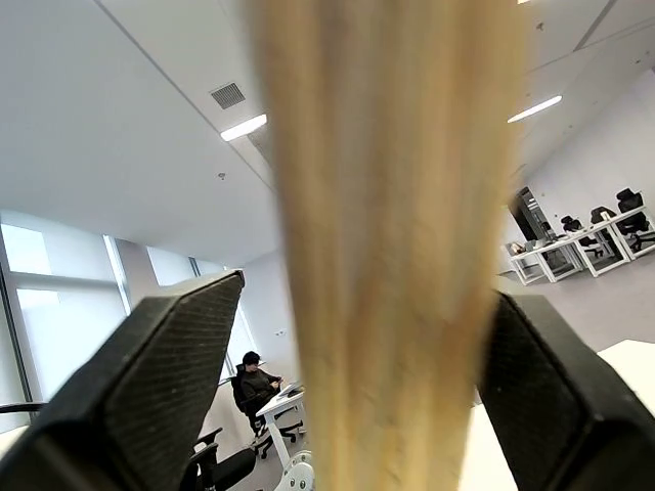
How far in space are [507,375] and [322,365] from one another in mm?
42

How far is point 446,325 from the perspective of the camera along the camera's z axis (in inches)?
2.76

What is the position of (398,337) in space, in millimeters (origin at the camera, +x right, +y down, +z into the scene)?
(14, 18, 73)

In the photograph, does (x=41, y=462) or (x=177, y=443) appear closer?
(x=41, y=462)

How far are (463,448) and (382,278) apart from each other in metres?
0.050

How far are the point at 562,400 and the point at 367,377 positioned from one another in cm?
4.1

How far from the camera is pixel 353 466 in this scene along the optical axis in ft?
0.286

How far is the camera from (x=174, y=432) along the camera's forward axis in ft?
0.207

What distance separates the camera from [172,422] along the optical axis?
63 mm

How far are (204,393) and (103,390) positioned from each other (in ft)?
0.104

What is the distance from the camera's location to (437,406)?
3.04 inches

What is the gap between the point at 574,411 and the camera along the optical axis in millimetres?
48

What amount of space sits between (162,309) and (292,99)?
0.163 feet

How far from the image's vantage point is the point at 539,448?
2.19 inches

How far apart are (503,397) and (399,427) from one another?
0.087ft

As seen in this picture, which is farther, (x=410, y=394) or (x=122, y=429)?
(x=410, y=394)

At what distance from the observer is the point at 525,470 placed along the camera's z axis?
6.1 centimetres

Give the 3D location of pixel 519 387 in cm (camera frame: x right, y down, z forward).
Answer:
(3.6, 2.6, 6.4)

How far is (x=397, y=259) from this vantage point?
6.7 cm

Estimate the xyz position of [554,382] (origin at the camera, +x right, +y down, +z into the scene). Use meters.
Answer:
(0.036, 0.021, 0.053)
